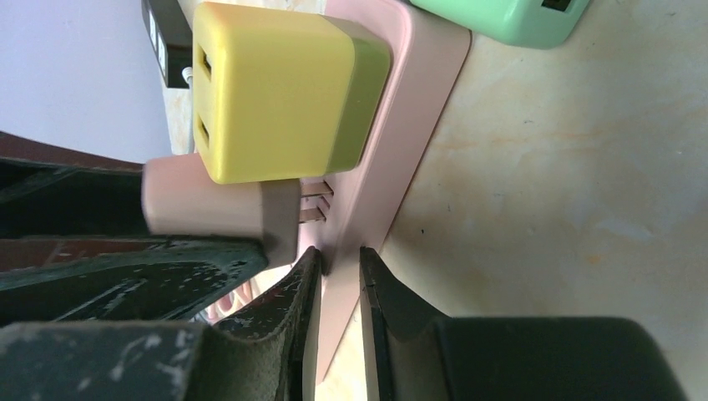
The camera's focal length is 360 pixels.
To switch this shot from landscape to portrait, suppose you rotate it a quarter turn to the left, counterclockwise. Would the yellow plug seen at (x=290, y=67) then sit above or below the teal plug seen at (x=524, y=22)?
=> below
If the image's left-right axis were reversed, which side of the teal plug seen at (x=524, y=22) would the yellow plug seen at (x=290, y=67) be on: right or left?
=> right
